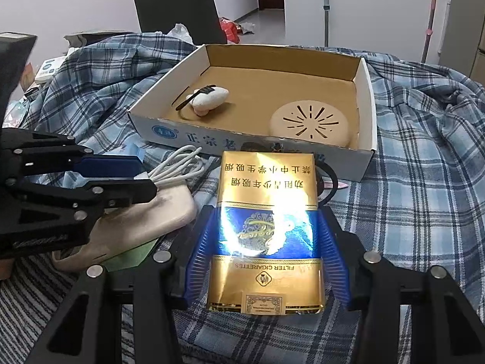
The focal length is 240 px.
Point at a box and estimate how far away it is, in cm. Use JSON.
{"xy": [249, 139], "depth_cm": 18.9}
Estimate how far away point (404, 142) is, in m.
0.224
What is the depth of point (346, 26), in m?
1.143
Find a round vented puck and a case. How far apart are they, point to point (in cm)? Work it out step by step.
Round vented puck: at (311, 124), depth ≈ 22.9 cm
Case: at (130, 259), depth ≈ 14.3 cm
Difference in the image plane ≈ 18.1 cm
Depth difference = 22.9 − 14.3 = 8.6 cm
Total distance = √(difference in the image plane² + depth difference²) = √(18.1² + 8.6²) = 20.0 cm
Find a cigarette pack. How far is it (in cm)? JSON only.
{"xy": [267, 228], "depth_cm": 10.8}
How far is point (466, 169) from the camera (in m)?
0.182
